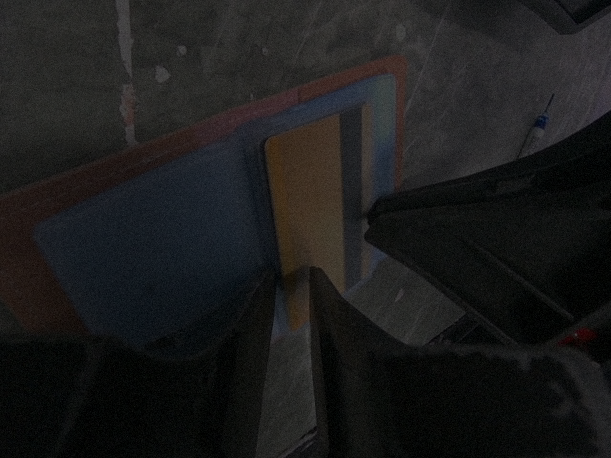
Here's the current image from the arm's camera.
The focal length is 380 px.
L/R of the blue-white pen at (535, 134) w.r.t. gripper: Right
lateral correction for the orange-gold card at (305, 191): 1 millimeter to the left
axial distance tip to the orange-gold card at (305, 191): 20 millimeters
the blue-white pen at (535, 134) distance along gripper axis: 196 millimeters
